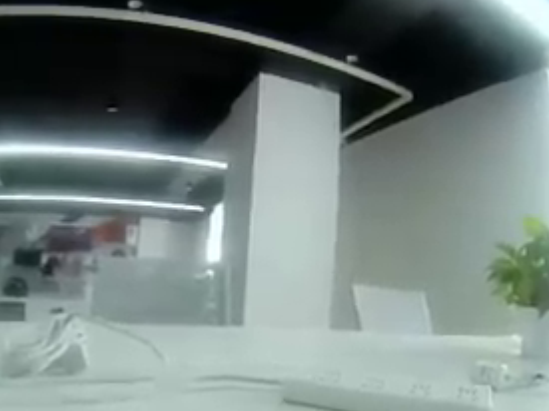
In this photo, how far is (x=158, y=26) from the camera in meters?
2.847

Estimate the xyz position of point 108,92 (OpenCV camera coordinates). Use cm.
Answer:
(-147.2, -111.5, 364.3)

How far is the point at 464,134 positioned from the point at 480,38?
732 millimetres

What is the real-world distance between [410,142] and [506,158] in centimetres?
103.6

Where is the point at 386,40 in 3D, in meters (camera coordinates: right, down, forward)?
(0.810, -1.237, 2.871)

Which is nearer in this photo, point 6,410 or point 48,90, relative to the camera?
point 6,410

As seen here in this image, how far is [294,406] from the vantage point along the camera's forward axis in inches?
14.11

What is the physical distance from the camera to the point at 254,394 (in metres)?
0.390

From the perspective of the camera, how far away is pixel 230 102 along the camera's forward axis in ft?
12.809

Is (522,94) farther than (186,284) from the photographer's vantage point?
Yes

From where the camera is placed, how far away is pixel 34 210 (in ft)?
14.018

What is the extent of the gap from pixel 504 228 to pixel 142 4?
2.744 meters

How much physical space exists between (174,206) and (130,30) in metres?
2.350

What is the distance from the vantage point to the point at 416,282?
3068mm

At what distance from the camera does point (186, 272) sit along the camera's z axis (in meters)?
1.372

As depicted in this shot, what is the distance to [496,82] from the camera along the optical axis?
2649mm

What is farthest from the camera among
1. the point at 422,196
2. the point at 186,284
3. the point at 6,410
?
the point at 422,196

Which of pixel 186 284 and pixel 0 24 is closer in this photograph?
pixel 186 284

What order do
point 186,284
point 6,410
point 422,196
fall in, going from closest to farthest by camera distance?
point 6,410, point 186,284, point 422,196

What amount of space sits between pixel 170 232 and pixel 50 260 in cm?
139.9

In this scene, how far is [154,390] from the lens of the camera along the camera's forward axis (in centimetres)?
37.2

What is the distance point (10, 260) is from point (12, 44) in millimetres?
2386

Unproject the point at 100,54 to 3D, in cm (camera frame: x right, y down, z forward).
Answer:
(-133.5, -130.0, 310.5)
